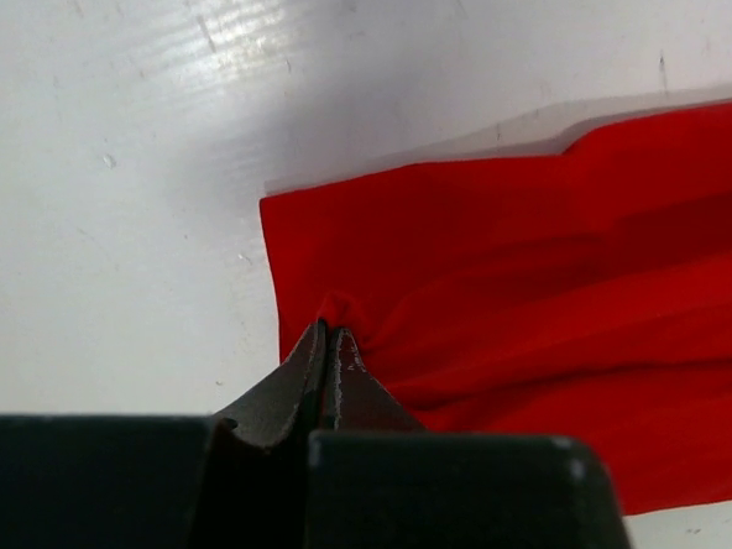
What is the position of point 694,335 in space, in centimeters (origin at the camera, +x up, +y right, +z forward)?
(-2.9, 15.8, 23.4)

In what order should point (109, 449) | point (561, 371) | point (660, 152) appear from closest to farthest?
1. point (109, 449)
2. point (660, 152)
3. point (561, 371)

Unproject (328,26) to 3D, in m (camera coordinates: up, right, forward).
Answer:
(0.088, -0.013, 0.171)

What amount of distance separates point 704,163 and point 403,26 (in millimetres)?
132

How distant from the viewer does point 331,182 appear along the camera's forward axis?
0.645 ft

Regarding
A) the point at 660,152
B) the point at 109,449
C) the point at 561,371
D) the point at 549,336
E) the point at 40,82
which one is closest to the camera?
the point at 109,449

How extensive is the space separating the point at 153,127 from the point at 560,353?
203 millimetres

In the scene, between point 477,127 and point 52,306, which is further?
point 52,306

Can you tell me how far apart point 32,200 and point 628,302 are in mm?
255

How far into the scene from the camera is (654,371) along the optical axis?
0.245m

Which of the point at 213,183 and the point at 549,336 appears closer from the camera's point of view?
the point at 213,183

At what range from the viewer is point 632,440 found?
0.261 meters

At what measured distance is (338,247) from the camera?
203 millimetres

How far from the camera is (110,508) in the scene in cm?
3.0

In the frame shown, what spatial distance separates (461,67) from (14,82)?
6.45 inches

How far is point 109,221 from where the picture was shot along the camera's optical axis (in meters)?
0.198

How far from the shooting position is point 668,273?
0.683 ft

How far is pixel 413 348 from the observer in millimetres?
214

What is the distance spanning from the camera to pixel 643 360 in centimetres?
24.1

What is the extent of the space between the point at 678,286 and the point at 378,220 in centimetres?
13.3

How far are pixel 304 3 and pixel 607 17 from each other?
4.27 inches

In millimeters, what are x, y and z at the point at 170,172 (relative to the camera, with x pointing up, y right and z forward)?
(41, -78, 190)

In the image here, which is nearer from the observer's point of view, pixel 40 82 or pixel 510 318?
pixel 40 82
